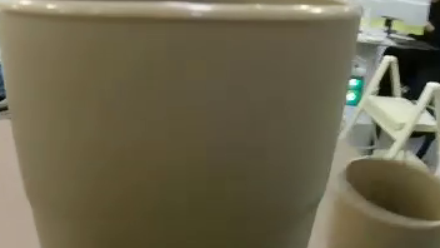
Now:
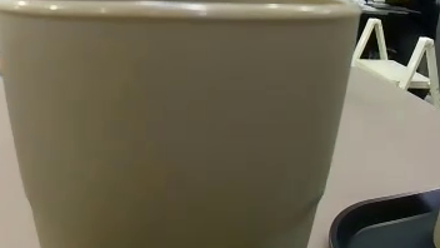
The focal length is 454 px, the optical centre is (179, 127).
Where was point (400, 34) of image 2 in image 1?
[419, 69]
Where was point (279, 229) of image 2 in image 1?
on the gripper
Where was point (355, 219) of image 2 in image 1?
out of view
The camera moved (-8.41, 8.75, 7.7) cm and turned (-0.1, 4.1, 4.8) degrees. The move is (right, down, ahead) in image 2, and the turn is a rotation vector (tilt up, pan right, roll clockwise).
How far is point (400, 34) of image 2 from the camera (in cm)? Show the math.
In image 1: (419, 69)
Lens distortion: too large to triangulate
Depth: about 216.5 cm
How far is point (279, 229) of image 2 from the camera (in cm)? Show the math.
In image 1: it moves with the camera, so can't triangulate
Depth: about 7.8 cm
